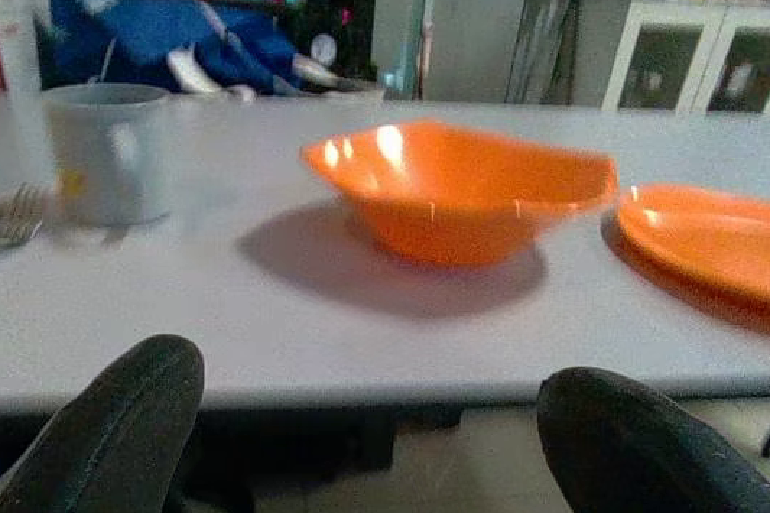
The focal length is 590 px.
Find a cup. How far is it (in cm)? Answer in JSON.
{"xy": [109, 126], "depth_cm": 34.4}
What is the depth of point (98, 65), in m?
0.871
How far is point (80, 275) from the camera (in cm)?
31.8
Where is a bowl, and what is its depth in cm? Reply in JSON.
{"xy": [432, 184], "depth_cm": 40.9}
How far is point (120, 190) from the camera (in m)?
0.367
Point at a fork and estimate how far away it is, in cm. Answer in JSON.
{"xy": [22, 220], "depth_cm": 37.4}
